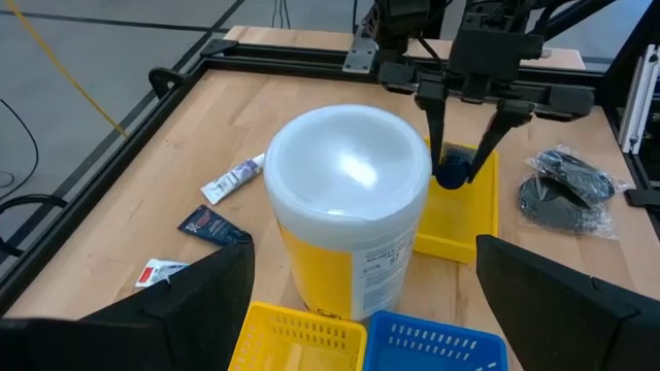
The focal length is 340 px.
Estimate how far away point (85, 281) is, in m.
0.39
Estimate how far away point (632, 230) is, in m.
0.40
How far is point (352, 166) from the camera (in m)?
0.20
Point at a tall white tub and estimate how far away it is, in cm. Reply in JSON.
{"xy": [350, 201], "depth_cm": 18.7}
